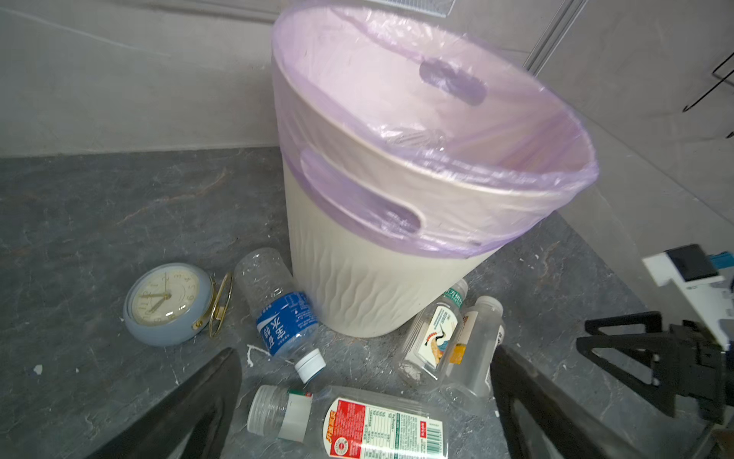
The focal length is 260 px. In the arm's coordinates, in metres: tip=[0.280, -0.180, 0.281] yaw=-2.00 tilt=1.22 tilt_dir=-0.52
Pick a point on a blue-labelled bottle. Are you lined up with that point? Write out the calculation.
Blue-labelled bottle: at (281, 311)
Spot straight below the gripper: (314, 433)
Error right in the picture ≈ -0.053 m
Error up in the picture ≈ 0.102 m
Picture right, in the arm's axes = (cos(yaw), sin(yaw)) = (cos(-2.00), sin(-2.00)) = (-0.416, -0.909)
Picture up, in the arm's axes = (-sin(yaw), cos(yaw)) = (0.909, -0.416)
Move = error right * picture right + error up * picture up = -0.053 * (-0.416, -0.909) + 0.102 * (0.909, -0.416) = (0.115, 0.006) m
New position = tip + move = (0.280, -0.180) + (0.115, 0.006) = (0.395, -0.174) m
Distance to move = sqrt(0.115^2 + 0.006^2) = 0.115 m
Lined up (within 0.02 m)? 0.115 >= 0.02, so no
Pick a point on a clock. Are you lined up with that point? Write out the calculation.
Clock: at (172, 301)
Spot straight below the gripper: (314, 433)
Error right in the picture ≈ -0.177 m
Error up in the picture ≈ 0.109 m
Picture right, in the arm's axes = (cos(yaw), sin(yaw)) = (cos(-2.00), sin(-2.00)) = (-0.416, -0.909)
Picture up, in the arm's axes = (-sin(yaw), cos(yaw)) = (0.909, -0.416)
Move = error right * picture right + error up * picture up = -0.177 * (-0.416, -0.909) + 0.109 * (0.909, -0.416) = (0.173, 0.116) m
New position = tip + move = (0.280, -0.180) + (0.173, 0.116) = (0.453, -0.064) m
Distance to move = sqrt(0.173^2 + 0.116^2) = 0.208 m
Lined up (within 0.02 m)? 0.208 >= 0.02, so no
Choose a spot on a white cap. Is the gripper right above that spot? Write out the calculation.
White cap: at (312, 364)
Spot straight below the gripper: (314, 433)
Error right in the picture ≈ -0.010 m
Error up in the picture ≈ 0.056 m
Picture right, in the arm's axes = (cos(yaw), sin(yaw)) = (cos(-2.00), sin(-2.00)) = (-0.416, -0.909)
Picture up, in the arm's axes = (-sin(yaw), cos(yaw)) = (0.909, -0.416)
Move = error right * picture right + error up * picture up = -0.010 * (-0.416, -0.909) + 0.056 * (0.909, -0.416) = (0.055, -0.014) m
New position = tip + move = (0.280, -0.180) + (0.055, -0.014) = (0.335, -0.194) m
Distance to move = sqrt(0.055^2 + (-0.014)^2) = 0.057 m
Lined up (within 0.02 m)? 0.057 >= 0.02, so no
